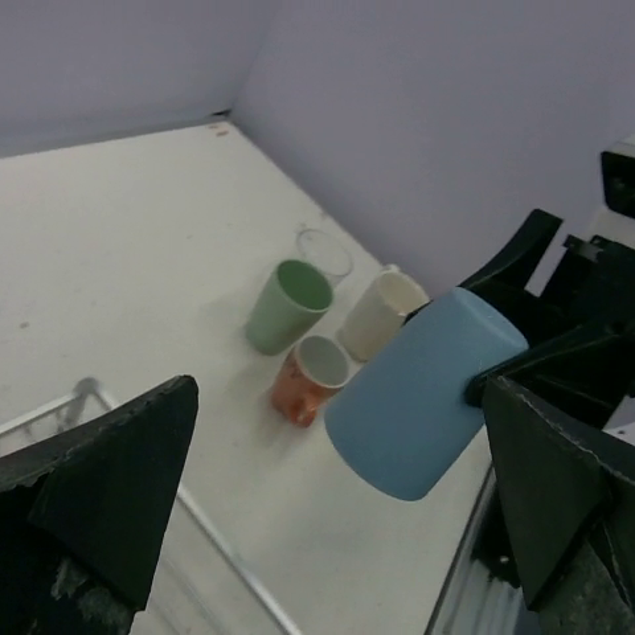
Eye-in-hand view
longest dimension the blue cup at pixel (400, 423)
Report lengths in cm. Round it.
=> Around 11 centimeters.
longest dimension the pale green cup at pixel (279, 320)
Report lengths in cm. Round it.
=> Around 12 centimeters.
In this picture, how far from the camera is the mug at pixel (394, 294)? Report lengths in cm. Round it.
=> Around 71 centimeters.
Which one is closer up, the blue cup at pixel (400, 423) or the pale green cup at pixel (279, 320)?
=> The blue cup.
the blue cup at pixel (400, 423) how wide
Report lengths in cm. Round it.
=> Around 7 centimeters.
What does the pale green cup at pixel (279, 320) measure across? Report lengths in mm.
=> Around 66 millimeters.
